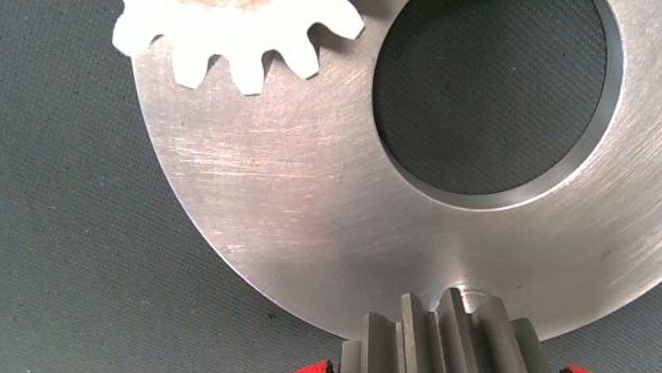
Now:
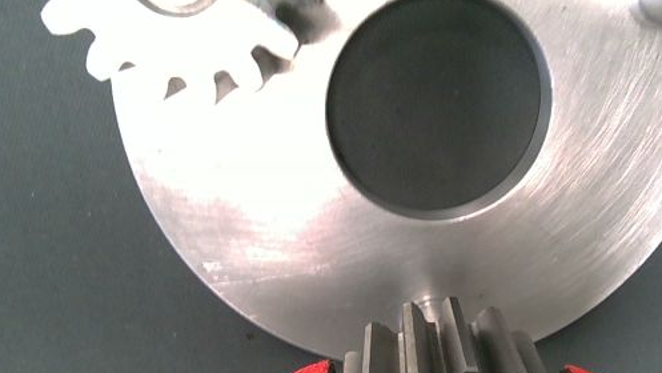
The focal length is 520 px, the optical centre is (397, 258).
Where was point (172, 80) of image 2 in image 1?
[213, 58]
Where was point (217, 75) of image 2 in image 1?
[266, 54]
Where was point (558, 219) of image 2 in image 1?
[609, 211]
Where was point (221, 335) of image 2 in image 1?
[242, 314]
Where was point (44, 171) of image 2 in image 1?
[51, 137]
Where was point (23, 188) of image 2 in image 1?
[28, 155]
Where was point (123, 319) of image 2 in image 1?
[138, 295]
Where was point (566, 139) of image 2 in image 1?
[631, 127]
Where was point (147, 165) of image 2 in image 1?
[168, 138]
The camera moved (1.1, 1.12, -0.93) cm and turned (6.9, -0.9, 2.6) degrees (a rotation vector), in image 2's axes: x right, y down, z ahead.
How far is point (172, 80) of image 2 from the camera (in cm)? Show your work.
Match in image 1: (213, 58)
Lens distortion: small
Without the rotation = (213, 58) rotated by (-6.9, 0.9, -2.6) degrees = (222, 136)
Shift in y = 136 - 80 = 56 px
Pixels from centre = 136 - 258 = -122 px
Depth = (focal length * move down - pixels from centre * move ahead) / shift = (520 * 1.12 - (-122) * (-0.93)) / 56 = (582.4 - 113.46) / 56 = 468.94 / 56 = 8.4 cm
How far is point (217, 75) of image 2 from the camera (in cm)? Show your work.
Match in image 1: (266, 54)
Lens distortion: small
Without the rotation = (266, 54) rotated by (-6.9, 0.9, -2.6) degrees = (272, 130)
Shift in x = 272 - 217 = 55 px
Pixels from centre = 272 - 397 = -125 px
Depth = (focal length * move right - pixels from centre * move ahead) / shift = (520 * 1.1 - (-125) * (-0.93)) / 55 = (572 - 116.25) / 55 = 455.75 / 55 = 8.3 cm
